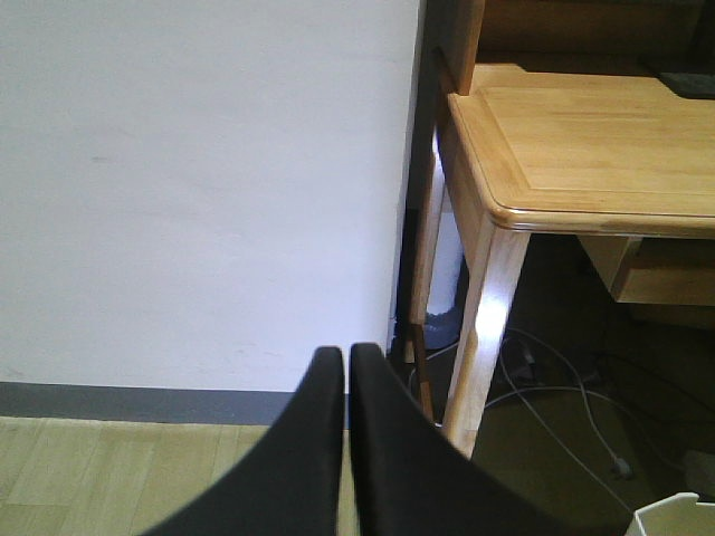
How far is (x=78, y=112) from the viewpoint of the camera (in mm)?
803

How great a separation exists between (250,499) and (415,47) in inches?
29.16

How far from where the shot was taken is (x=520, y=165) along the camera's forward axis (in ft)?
2.00

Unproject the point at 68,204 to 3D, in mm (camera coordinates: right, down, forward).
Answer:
(-444, -63, 897)

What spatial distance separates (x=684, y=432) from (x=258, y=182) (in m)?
1.10

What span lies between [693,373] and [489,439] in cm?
58.2

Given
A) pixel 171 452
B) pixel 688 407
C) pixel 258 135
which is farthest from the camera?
pixel 688 407

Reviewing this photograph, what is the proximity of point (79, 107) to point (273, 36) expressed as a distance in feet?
0.99

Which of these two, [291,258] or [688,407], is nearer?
[291,258]

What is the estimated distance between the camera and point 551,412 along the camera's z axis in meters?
1.29

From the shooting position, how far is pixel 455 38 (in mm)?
795

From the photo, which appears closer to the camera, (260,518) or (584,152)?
(260,518)

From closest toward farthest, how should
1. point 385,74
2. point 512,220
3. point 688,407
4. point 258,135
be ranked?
1. point 512,220
2. point 385,74
3. point 258,135
4. point 688,407

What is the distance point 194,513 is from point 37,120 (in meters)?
0.89

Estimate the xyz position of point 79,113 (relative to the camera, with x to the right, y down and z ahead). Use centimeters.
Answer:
(-38.2, -18.8, 80.4)

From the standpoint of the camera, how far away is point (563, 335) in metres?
1.49

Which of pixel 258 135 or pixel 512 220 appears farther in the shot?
pixel 258 135

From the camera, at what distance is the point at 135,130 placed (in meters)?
0.82

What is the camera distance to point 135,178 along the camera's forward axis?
866mm

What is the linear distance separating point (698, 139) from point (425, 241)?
590 mm

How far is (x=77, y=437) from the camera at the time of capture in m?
1.17

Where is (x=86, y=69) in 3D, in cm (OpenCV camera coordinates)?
(-35.5, -23.9, 76.6)

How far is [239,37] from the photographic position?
0.74m
